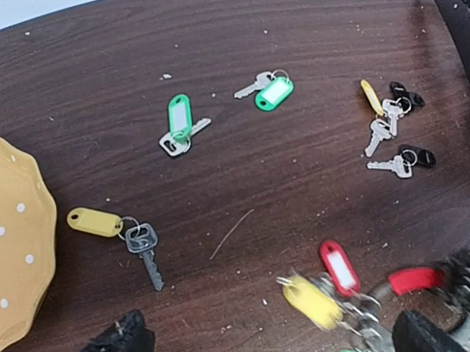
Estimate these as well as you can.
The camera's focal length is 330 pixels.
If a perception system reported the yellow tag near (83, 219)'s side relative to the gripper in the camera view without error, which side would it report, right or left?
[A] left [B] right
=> [A] left
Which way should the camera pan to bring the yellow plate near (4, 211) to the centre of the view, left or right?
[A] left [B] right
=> [A] left
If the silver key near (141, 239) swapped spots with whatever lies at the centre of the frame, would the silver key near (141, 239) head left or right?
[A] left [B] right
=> [B] right
